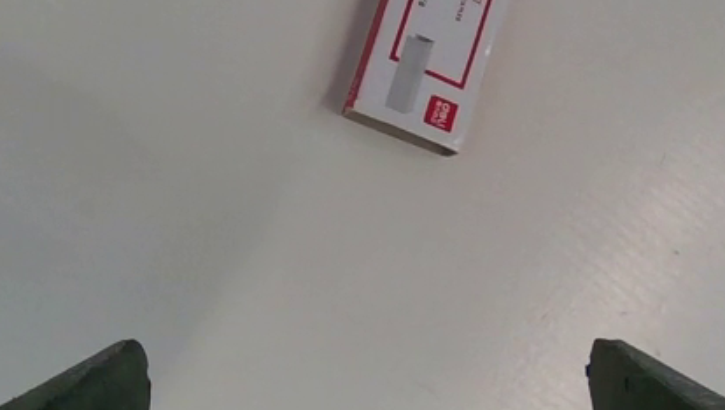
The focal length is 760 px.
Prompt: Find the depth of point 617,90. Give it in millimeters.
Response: Around 276mm.

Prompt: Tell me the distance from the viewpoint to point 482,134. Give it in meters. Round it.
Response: Around 0.26m.

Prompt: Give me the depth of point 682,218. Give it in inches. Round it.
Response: Around 11in.

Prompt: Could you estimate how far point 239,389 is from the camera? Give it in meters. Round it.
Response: Around 0.24m.

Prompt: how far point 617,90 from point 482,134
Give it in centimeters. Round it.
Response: Around 6cm.

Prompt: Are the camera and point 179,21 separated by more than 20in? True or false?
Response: False.

